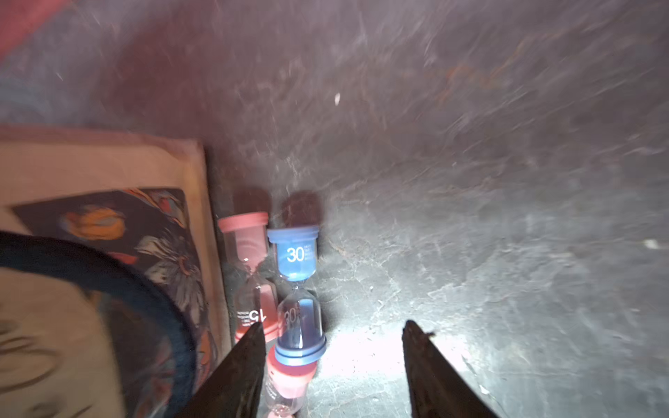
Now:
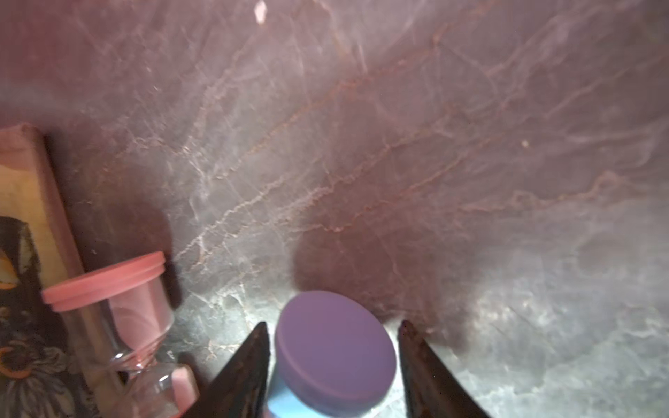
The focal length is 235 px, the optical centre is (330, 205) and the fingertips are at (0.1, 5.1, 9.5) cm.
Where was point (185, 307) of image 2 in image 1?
[271, 249]
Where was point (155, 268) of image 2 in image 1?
[263, 219]
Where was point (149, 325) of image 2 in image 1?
[260, 247]
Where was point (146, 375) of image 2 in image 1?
[253, 279]
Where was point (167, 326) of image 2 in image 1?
[266, 253]
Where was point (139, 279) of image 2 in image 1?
[256, 222]
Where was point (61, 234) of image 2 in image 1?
[204, 202]
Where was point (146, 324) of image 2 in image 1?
[259, 248]
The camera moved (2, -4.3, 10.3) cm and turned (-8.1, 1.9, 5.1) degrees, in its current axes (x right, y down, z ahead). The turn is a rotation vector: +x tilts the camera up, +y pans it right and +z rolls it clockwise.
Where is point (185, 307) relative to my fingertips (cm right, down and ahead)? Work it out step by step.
Same point in image 1: (271, 249)
Lens distortion: small
Corrected for the turn = (271, 249) rotated by (8.1, -1.9, -5.1) degrees = (266, 221)
Shift in y = 221 − 307 = -86 px
Pixels from centre = 221 − 205 = 16 px
Depth = (focal length × move down − pixels from centre × move ahead) / shift = (235 × (-4.3) − 16 × 10.3) / (-86) = (-1010.5 − 164.8) / (-86) = -1175.3 / (-86) = 13.7 cm
Right of the camera ≈ -8.5 cm
Down from the camera ≈ 5.5 cm
Offset = (right, down, depth) − fingertips = (-8.5, 5.5, 13.7) − (0.1, 5.1, 9.5) = (-8.6, 0.4, 4.2) cm
If I closed now, would that point be between the fingertips? no
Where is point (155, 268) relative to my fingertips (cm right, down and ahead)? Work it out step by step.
Same point in image 1: (263, 219)
Lens distortion: small
Corrected for the turn = (263, 219) rotated by (8.1, -1.9, -5.1) degrees = (255, 192)
Shift in x = 255 − 155 = 100 px
Pixels from centre = 255 − 330 = -75 px
Depth = (focal length × move right − pixels from centre × move ahead) / shift = (235 × 2 − (-75) × 10.3) / 100 = (470 − (-772.5)) / 100 = 1242.5 / 100 = 12.4 cm
Right of the camera ≈ -9.3 cm
Down from the camera ≈ 3.1 cm
Offset = (right, down, depth) − fingertips = (-9.3, 3.1, 12.4) − (0.1, 5.1, 9.5) = (-9.4, -2.0, 2.9) cm
If I closed now, would that point be between the fingertips? no
